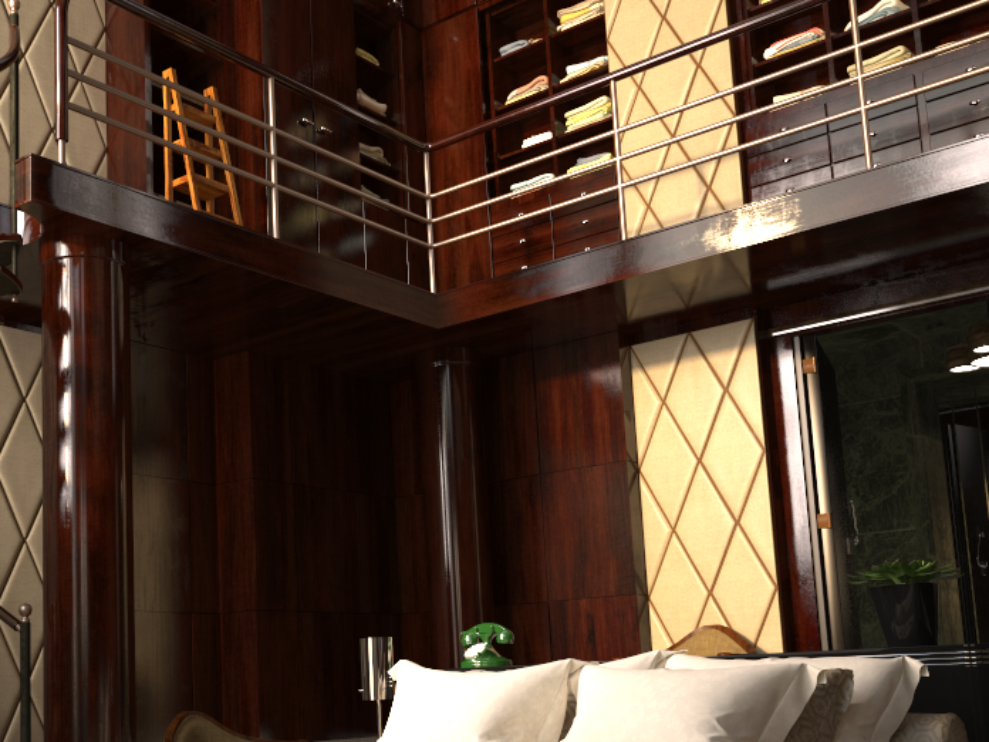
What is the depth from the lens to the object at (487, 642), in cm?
375.0
